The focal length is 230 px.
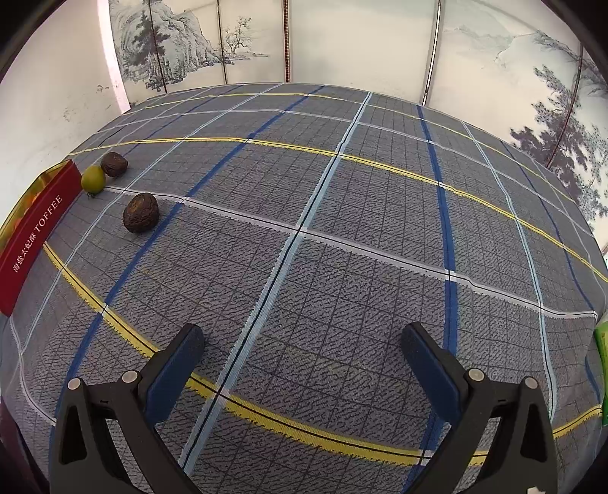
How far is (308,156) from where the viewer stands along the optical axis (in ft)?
0.700

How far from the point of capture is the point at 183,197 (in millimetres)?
180

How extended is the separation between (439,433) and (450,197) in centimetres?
19.1

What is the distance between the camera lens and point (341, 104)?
12.75 inches

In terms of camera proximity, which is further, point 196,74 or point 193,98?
point 196,74

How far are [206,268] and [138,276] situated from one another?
0.054 meters

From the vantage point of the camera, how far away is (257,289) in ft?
0.426

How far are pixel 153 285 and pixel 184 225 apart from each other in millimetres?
54

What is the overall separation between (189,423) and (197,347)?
0.041 m

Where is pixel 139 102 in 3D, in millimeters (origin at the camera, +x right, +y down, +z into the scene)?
(-1182, -1137, 1099)

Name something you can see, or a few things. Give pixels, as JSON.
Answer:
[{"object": "tin", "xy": [36, 227]}]

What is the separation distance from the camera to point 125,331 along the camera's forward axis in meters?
0.110

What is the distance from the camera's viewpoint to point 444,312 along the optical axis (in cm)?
11.8

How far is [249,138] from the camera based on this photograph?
0.789ft

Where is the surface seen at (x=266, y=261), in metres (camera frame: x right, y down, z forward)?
(-0.022, 0.002, 0.140)

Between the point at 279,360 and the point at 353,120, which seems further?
the point at 353,120

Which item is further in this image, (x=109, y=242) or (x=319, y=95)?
(x=319, y=95)

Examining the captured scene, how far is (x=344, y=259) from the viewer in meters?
0.141
